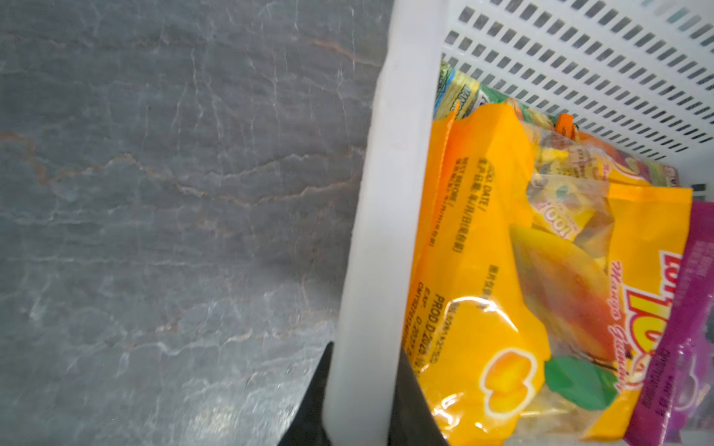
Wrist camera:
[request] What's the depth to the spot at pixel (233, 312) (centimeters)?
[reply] As far as I can tell, the spot at pixel (233, 312) is 14.8 centimetres from the camera.
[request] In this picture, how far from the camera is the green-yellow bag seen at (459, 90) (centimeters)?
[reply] The z-distance from the camera to the green-yellow bag seen at (459, 90) is 17.8 centimetres.
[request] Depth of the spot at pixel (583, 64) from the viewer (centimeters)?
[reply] The image puts the spot at pixel (583, 64) at a depth of 16.9 centimetres.
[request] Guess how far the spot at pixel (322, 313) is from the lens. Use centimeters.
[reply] As far as I can tell, the spot at pixel (322, 313) is 16.2 centimetres from the camera.
